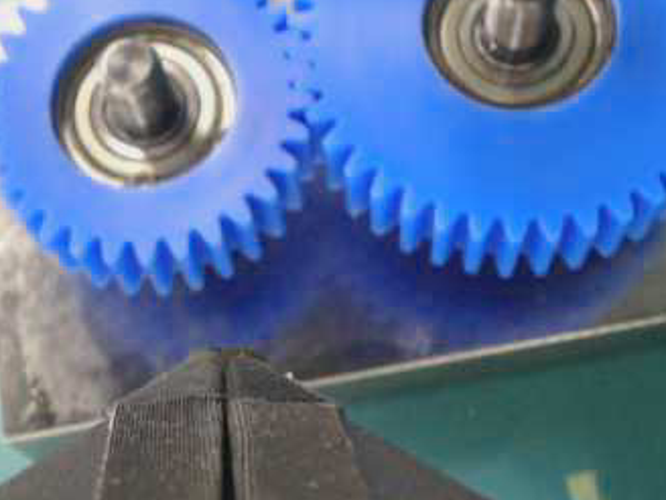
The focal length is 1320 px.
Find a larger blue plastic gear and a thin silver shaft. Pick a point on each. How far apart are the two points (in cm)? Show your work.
Larger blue plastic gear: at (472, 177), depth ≈ 23.0 cm
Thin silver shaft: at (143, 106), depth ≈ 23.2 cm
Difference in the image plane ≈ 5.9 cm
Depth difference = 23.2 − 23.0 = 0.2 cm
Total distance = √(difference in the image plane² + depth difference²) = √(5.9² + 0.2²) = 5.9 cm
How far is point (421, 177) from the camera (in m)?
0.231
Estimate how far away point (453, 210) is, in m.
0.229
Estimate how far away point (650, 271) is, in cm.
26.1
